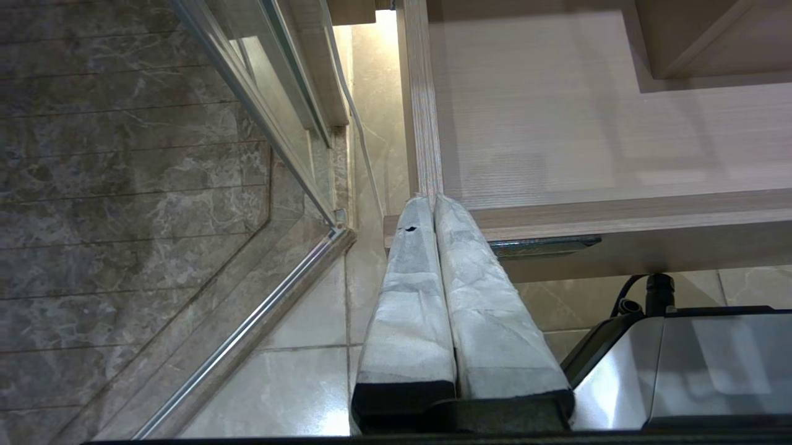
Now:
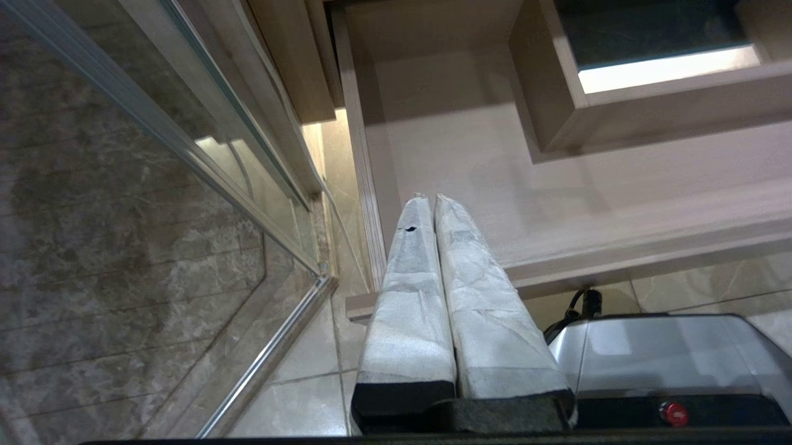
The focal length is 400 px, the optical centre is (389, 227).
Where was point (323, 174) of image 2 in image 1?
[350, 101]
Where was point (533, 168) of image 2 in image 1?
[640, 98]
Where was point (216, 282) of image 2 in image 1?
[210, 222]
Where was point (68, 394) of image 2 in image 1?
[24, 334]
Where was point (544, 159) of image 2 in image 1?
[656, 88]
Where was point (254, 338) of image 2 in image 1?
[248, 292]
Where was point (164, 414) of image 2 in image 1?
[134, 371]
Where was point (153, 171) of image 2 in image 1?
[149, 85]
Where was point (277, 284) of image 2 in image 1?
[282, 231]
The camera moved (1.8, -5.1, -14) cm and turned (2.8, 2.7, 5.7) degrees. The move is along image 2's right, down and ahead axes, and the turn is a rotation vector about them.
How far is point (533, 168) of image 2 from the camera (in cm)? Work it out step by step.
Same point in image 1: (640, 98)
Lens distortion: small
Corrected for the turn = (640, 98) rotated by (-2.8, -2.7, -5.7) degrees = (599, 100)
Parallax in y = 100 − 168 = -68 px
Pixels from centre = 100 − 227 = -127 px
Depth = (focal length × move down − pixels from centre × move ahead) ÷ parallax = (400 × (-5.1) − (-127) × (-14)) ÷ (-68) = (-2040 − 1778) ÷ (-68) = -3818 ÷ (-68) = 56.1 cm
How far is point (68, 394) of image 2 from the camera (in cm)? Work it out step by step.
Same point in image 1: (24, 334)
Lens distortion: small
Corrected for the turn = (24, 334) rotated by (-2.8, -2.7, -5.7) degrees = (-4, 400)
Parallax in x = -4 − 68 = -72 px
Pixels from centre = -4 − 389 = -393 px
Depth = (focal length × move right − pixels from centre × move ahead) ÷ parallax = (400 × 1.8 − (-393) × (-14)) ÷ (-72) = (720 − 5502) ÷ (-72) = -4782 ÷ (-72) = 66.4 cm
